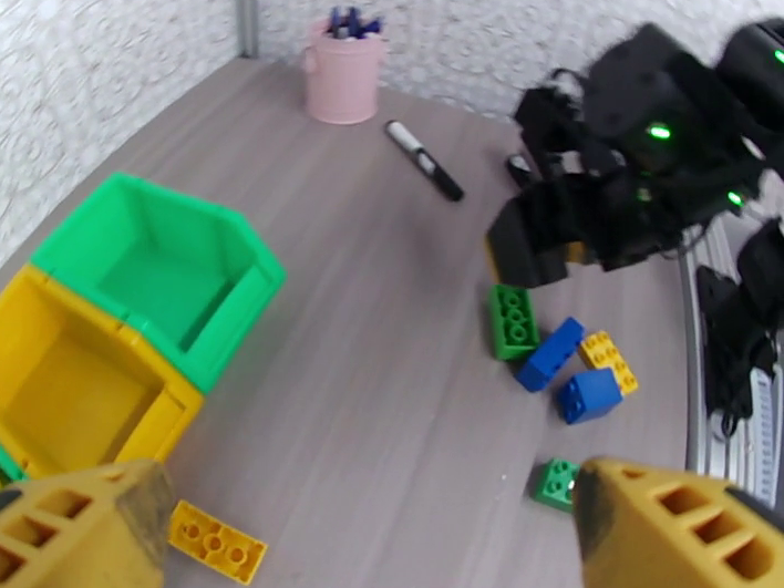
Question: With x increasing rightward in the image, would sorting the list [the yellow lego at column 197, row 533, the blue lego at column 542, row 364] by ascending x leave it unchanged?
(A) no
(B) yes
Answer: (B) yes

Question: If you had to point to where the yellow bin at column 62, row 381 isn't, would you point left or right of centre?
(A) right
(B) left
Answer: (A) right

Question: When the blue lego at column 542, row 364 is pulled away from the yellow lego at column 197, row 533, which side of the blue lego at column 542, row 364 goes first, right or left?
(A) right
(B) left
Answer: (A) right

